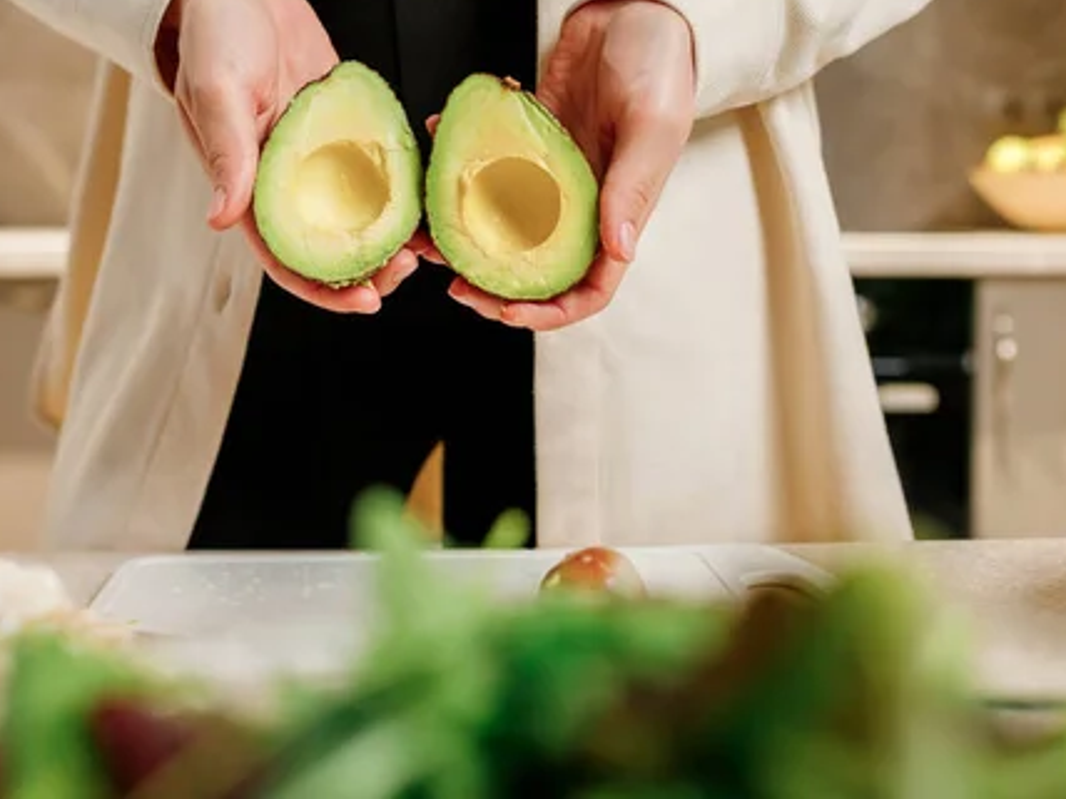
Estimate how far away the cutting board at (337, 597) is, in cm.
70.9
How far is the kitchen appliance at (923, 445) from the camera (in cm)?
194.5
